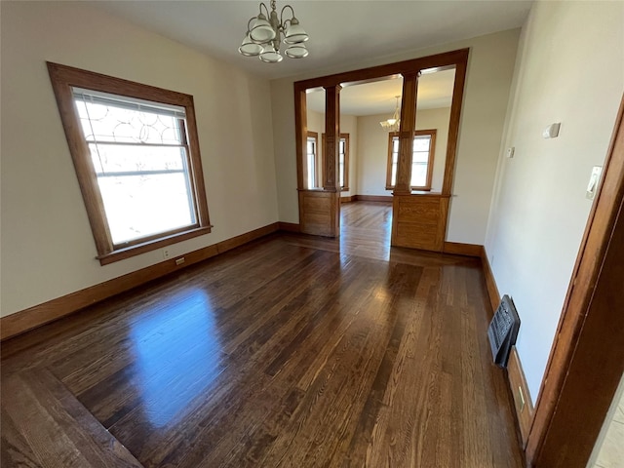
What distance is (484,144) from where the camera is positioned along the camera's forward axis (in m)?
3.10

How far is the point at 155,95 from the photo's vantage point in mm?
2785

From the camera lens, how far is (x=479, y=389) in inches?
58.6

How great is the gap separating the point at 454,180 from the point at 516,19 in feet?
5.43

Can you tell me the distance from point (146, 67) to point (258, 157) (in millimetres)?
1867

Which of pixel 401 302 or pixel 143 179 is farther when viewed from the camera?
pixel 143 179

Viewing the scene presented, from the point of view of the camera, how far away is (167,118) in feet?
9.89

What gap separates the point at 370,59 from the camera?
11.3ft

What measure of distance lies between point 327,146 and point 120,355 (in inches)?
141

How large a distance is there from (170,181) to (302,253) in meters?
1.96

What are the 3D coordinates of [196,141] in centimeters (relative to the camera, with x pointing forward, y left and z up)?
(327, 148, 118)

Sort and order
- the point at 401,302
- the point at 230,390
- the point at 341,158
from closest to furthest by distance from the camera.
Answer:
1. the point at 230,390
2. the point at 401,302
3. the point at 341,158

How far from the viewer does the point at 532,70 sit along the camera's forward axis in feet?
6.64

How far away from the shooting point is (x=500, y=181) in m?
2.83

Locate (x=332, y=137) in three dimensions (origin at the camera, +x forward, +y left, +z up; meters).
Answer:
(3.99, -0.33, 1.50)

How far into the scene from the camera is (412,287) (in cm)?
269

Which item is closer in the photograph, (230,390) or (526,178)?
(230,390)

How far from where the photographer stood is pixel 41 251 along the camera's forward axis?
7.04 ft

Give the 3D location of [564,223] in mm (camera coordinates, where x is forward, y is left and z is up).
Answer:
(1162, -1148, 47)

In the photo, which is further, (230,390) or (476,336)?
(476,336)

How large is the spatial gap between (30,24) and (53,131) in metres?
0.76

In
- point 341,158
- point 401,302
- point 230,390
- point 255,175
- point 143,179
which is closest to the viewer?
point 230,390

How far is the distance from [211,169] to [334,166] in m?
1.88
